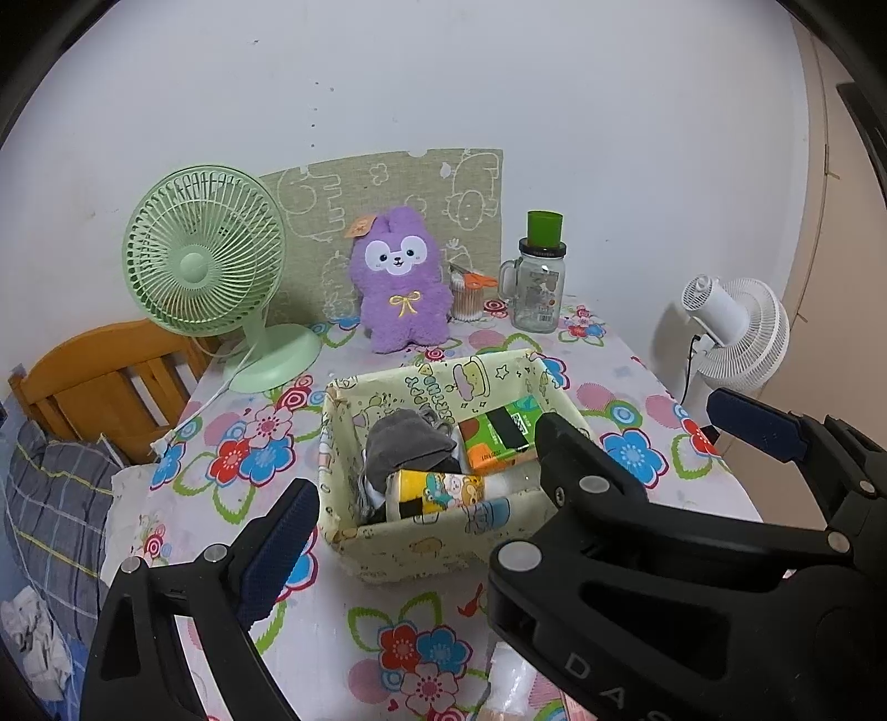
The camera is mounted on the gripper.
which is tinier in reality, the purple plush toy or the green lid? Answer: The green lid
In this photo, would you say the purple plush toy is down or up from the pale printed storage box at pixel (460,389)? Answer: Up
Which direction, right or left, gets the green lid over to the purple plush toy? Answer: Left
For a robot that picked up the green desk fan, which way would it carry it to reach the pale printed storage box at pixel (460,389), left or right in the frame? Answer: Right
